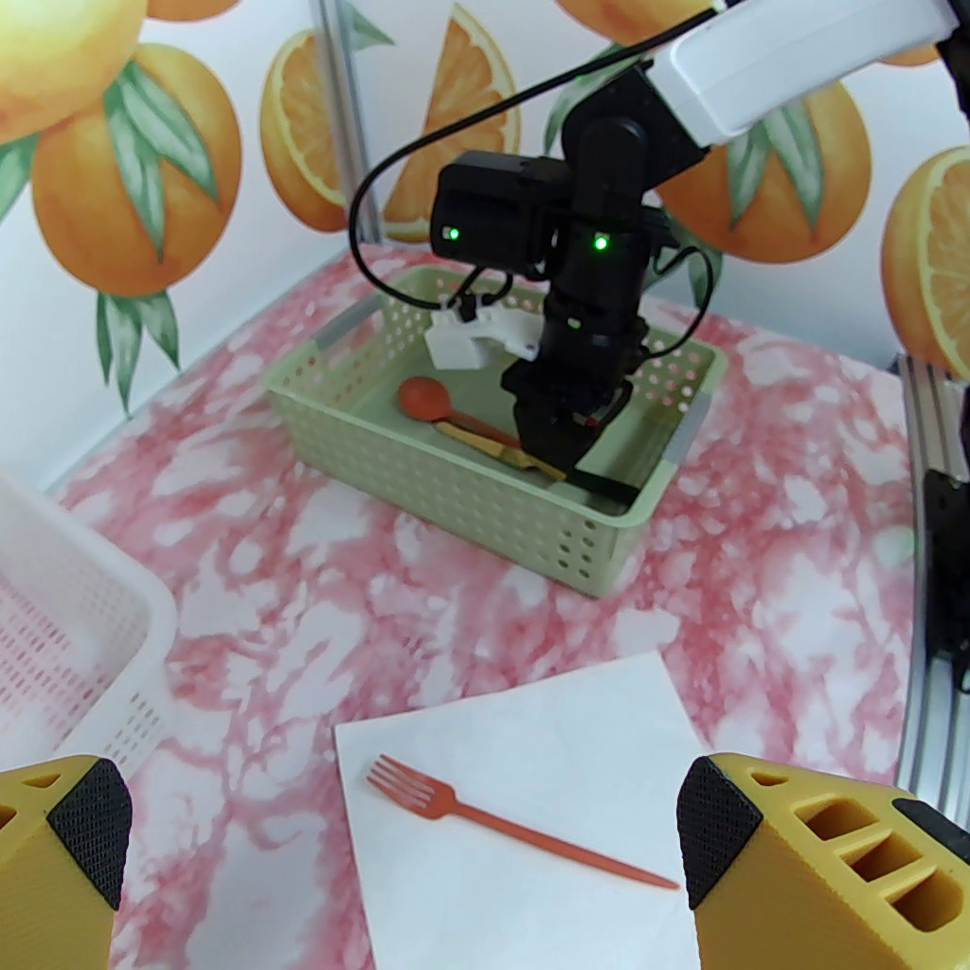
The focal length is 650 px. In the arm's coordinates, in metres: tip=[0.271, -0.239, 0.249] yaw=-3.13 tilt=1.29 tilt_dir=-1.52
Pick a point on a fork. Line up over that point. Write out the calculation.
Fork: at (511, 833)
Where the gripper would land: (452, 932)
Error right in the image ≈ 0.034 m
Error up in the image ≈ 0.053 m
Image right, in the arm's axes = (cos(yaw), sin(yaw)) = (cos(-3.13), sin(-3.13)) = (-1.000, -0.012)
Image up, in the arm's axes = (-sin(yaw), cos(yaw)) = (0.012, -1.000)
Move = error right · image right + error up · image up = 0.034 · (-1.000, -0.012) + 0.053 · (0.012, -1.000) = (-0.033, -0.053) m
New position = tip + move = (0.271, -0.239) + (-0.033, -0.053) = (0.238, -0.292) m
Distance to move = √((-0.033)² + (-0.053)²) = 0.062 m
Already lined up (within 0.02 m)? 0.062 ≥ 0.02, so no
